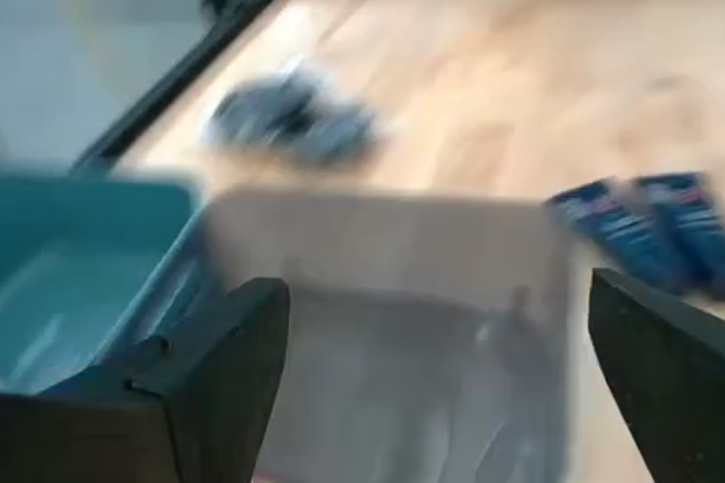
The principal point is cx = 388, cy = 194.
I'm trying to figure out where the dark blue packet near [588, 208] is compared to the tips of the gripper fingers. Can you give me x, y, z in centimeters? The axes follow the camera: x right, y down, z forward.
(11.8, -1.0, 22.8)

